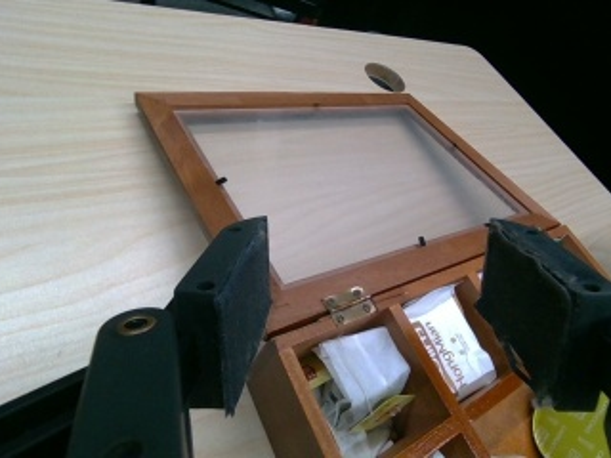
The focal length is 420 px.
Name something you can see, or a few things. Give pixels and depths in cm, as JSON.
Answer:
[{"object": "hinge", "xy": [348, 304], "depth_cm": 19.5}]

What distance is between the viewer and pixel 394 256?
9.06 inches

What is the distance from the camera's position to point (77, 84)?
28.4 cm

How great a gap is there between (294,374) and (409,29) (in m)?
1.55

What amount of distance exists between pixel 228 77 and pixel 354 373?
265 mm

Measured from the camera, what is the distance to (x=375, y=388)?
0.581 ft

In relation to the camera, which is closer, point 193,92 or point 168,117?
point 168,117

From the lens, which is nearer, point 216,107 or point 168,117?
point 168,117

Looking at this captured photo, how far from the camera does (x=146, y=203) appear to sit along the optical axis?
0.25m

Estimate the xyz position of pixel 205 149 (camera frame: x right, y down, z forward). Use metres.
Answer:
(-0.068, -0.054, 0.290)

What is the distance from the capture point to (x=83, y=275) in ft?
0.70

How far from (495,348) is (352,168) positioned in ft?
0.57

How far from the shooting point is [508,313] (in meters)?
0.09

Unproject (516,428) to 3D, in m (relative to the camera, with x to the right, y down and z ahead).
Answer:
(0.128, 0.121, 0.238)

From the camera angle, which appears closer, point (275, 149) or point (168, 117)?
point (168, 117)

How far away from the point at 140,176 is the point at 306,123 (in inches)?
5.75

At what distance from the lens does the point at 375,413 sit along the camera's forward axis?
17.7 centimetres

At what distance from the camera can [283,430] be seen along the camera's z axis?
0.585ft
